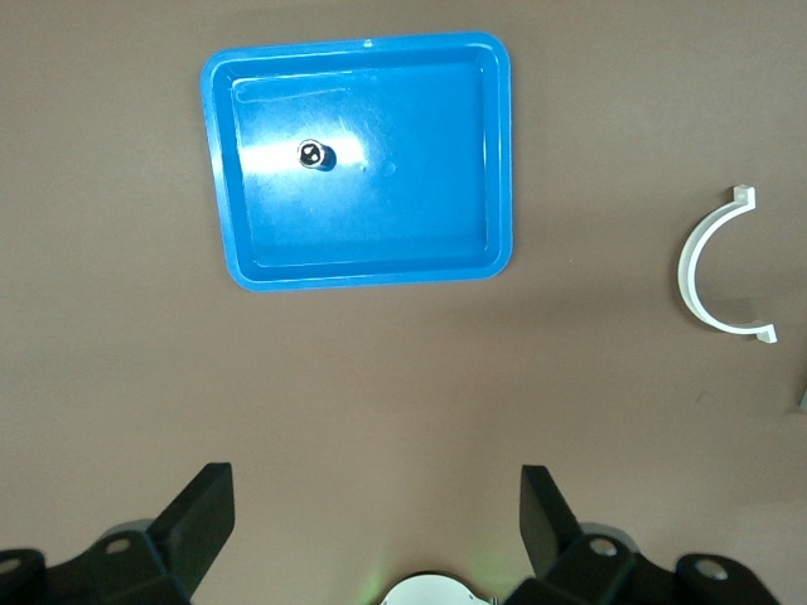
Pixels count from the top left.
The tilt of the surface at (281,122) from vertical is 90°.
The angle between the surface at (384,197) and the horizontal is 0°.
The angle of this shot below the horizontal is 76°.
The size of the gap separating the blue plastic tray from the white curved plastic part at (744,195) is 8.2 inches.
